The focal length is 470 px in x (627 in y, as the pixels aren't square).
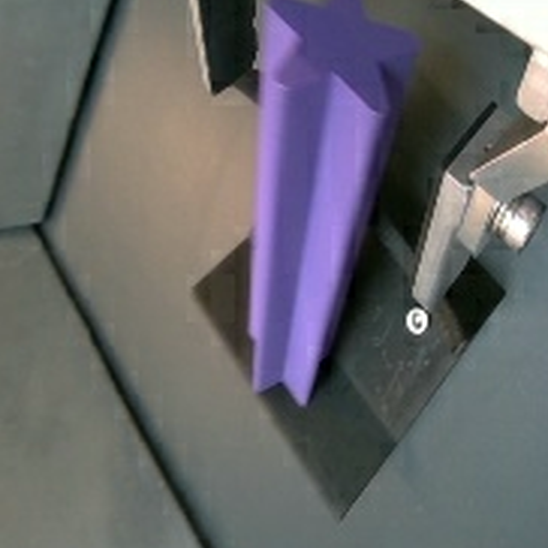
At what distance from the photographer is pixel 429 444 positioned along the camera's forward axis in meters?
0.23

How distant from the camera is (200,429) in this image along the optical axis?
325 millimetres

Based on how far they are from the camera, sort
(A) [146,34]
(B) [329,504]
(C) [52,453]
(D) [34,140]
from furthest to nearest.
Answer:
(D) [34,140] → (C) [52,453] → (A) [146,34] → (B) [329,504]

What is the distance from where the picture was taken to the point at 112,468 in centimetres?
34.1

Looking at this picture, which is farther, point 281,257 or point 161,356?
point 161,356

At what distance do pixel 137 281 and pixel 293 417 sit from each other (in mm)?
163

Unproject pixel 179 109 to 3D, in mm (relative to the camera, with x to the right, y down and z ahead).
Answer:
(-62, -81, 310)

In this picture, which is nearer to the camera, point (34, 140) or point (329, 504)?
point (329, 504)

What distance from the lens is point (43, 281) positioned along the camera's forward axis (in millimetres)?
394

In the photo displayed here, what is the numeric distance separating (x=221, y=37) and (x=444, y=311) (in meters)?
0.10

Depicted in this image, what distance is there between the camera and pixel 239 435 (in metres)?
0.30

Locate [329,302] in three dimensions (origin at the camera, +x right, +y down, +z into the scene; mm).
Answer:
(21, 8, 175)

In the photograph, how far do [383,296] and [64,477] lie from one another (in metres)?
0.25

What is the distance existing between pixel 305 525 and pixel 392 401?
0.09 meters

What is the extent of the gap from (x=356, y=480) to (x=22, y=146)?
1.033ft

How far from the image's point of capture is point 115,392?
0.36 m

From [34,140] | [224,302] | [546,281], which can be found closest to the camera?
[546,281]

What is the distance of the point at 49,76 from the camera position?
0.35 metres

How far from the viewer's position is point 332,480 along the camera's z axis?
0.23 m

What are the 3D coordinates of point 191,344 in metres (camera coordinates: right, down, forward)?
(-0.055, 0.036, 0.323)

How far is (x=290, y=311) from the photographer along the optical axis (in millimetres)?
197

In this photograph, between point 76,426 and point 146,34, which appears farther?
point 76,426

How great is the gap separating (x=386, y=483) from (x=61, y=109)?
0.30 metres
